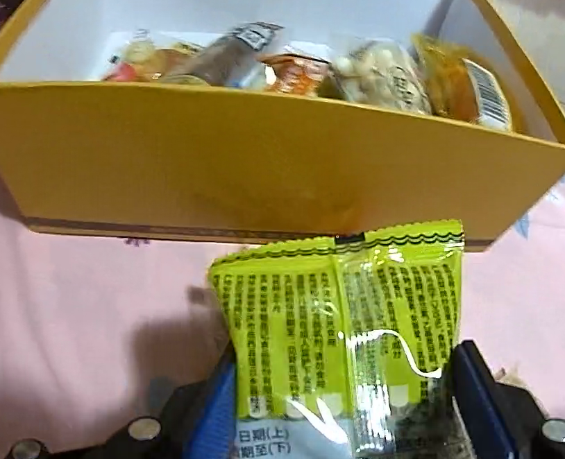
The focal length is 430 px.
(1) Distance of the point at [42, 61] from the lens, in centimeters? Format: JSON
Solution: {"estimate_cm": 22.5}
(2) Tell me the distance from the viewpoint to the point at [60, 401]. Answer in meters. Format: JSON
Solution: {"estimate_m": 0.195}
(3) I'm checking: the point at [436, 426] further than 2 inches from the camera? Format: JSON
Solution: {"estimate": true}
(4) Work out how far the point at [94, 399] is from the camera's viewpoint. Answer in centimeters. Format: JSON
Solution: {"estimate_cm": 19.9}
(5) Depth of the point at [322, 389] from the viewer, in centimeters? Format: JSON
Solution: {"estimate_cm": 10.4}
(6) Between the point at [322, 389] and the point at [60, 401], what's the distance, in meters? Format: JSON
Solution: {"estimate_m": 0.169}
